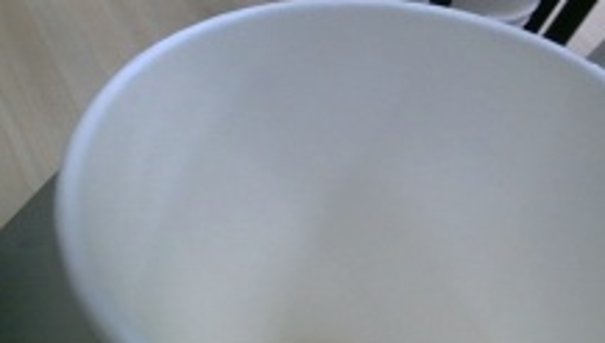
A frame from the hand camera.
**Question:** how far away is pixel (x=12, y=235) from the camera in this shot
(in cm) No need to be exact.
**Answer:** 7 cm

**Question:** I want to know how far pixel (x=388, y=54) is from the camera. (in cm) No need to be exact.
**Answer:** 9 cm

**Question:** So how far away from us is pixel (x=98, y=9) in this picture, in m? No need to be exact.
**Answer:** 0.25 m

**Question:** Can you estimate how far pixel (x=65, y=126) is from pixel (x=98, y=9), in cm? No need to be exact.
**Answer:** 7 cm

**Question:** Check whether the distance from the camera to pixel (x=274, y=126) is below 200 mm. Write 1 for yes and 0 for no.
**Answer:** 1

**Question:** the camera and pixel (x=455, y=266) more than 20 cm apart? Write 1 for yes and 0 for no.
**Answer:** 0

